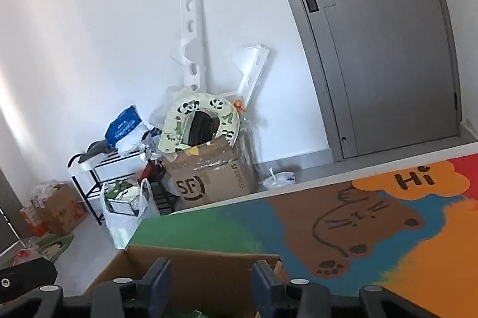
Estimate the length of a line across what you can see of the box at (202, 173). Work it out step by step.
Physical span: about 41.3 cm
Edges: (174, 181), (249, 162)
Span in pixels = sqrt((249 - 174)^2 + (181 - 162)^2) = 77 px
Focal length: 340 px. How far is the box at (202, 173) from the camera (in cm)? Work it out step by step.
Distance = focal length * physical span / span in pixels = 340 * 41.3 / 77 = 182.4 cm
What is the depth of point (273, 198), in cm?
48.3
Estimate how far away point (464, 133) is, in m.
1.520
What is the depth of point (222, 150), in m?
1.657
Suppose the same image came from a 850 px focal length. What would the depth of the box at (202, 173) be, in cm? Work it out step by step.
Distance = focal length * physical span / span in pixels = 850 * 41.3 / 77 = 455.9 cm
